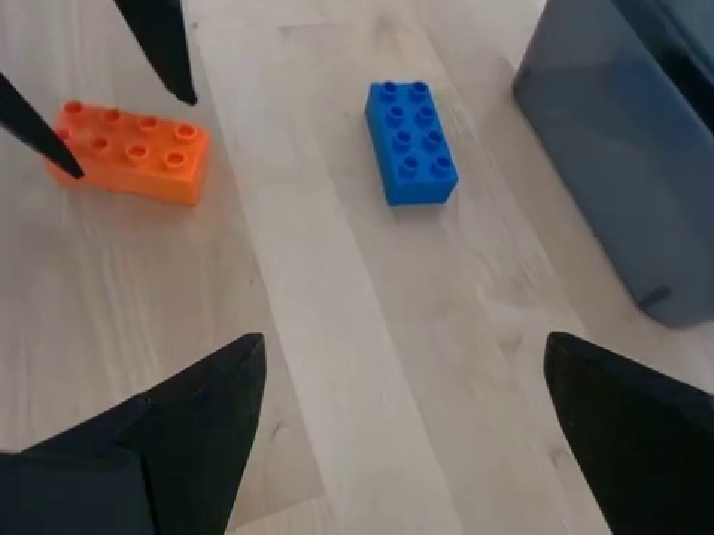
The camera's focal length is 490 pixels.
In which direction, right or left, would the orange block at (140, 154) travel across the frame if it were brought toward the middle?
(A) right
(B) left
(A)
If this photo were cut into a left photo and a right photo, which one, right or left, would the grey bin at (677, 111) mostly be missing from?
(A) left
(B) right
(A)
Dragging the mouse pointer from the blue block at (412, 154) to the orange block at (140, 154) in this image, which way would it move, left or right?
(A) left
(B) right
(A)
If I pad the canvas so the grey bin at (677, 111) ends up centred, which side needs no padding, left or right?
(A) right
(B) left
(B)
